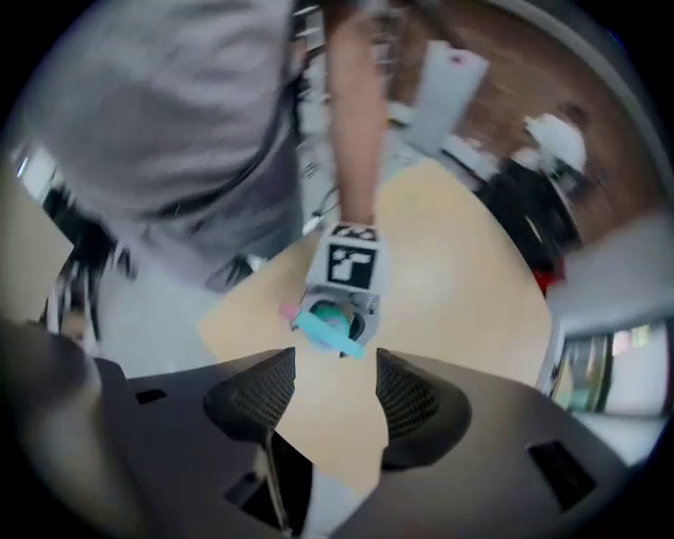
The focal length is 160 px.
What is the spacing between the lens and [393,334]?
0.399 m
